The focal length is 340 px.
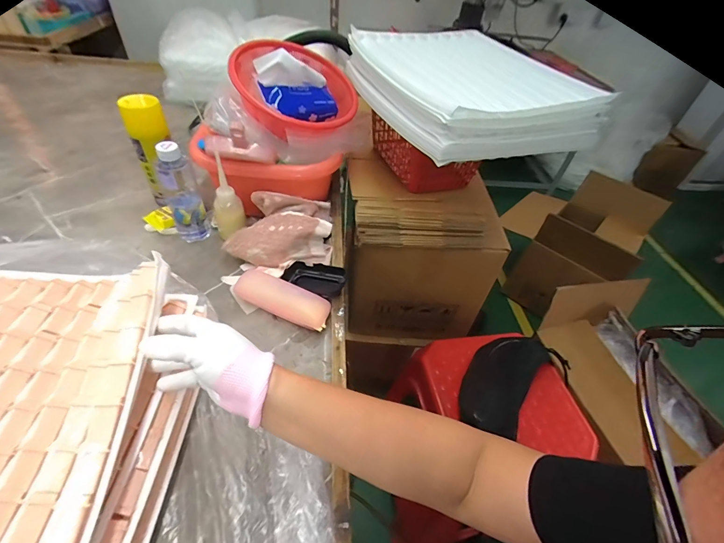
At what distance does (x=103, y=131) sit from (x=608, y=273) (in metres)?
1.598

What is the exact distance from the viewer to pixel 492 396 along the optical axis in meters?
0.600

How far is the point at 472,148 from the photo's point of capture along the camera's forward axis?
47.4cm

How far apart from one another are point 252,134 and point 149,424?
488 millimetres

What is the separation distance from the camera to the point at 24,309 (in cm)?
37.2

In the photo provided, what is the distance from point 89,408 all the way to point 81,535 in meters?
0.091

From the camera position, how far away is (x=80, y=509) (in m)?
0.246

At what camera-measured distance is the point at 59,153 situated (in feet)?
2.645

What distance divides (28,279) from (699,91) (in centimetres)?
274.2

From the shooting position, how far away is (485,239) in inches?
25.92

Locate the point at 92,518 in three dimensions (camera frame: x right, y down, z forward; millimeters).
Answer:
(-199, 182, 250)

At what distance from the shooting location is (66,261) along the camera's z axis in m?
0.441

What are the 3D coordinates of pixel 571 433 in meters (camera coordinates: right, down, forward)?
(0.383, 0.298, 0.620)

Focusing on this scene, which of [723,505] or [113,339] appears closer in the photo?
[723,505]

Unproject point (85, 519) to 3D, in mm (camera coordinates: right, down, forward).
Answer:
(-201, 180, 245)

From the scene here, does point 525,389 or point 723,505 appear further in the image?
point 525,389

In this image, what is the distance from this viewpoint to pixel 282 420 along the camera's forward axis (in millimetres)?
294

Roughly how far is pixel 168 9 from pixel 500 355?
7.016 feet

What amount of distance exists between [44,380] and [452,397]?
0.597 m

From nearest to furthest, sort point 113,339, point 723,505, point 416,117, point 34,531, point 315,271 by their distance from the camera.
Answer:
point 723,505
point 34,531
point 113,339
point 416,117
point 315,271

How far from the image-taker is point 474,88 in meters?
0.505

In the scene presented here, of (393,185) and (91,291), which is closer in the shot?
(91,291)

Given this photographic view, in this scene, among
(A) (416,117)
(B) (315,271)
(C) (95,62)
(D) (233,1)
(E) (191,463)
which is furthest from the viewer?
(D) (233,1)
